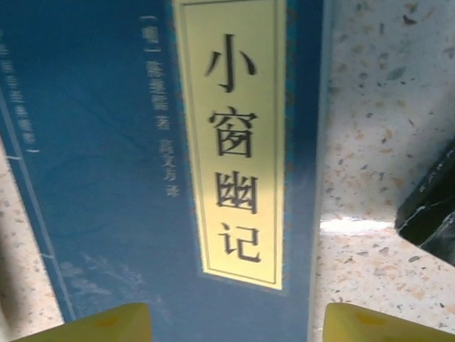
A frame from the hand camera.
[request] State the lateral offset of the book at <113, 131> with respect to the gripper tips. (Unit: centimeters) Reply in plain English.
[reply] The side-to-side move that centers the gripper on the book at <113, 131> is 4 centimeters to the left.
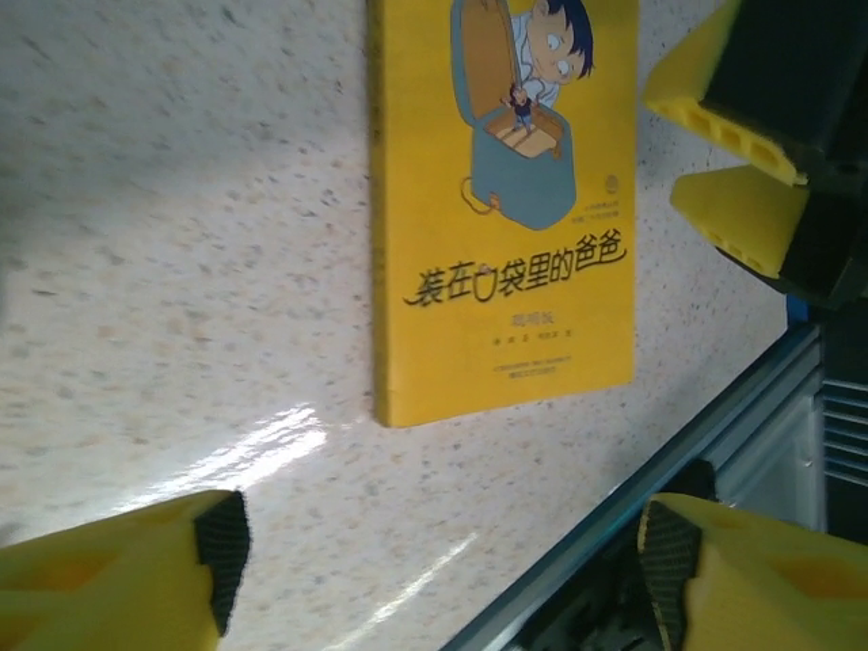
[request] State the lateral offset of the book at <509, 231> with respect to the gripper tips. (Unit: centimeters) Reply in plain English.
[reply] The side-to-side move that centers the gripper on the book at <509, 231> is 3 centimeters to the right.
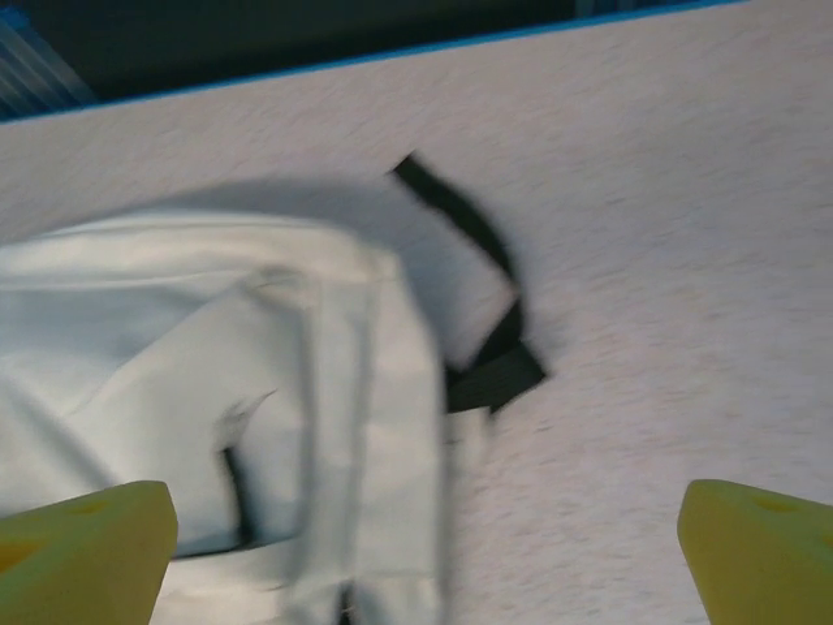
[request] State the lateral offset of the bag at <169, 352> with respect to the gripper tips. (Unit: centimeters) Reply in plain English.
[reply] The side-to-side move that centers the gripper on the bag at <169, 352> is 13 centimeters to the left.
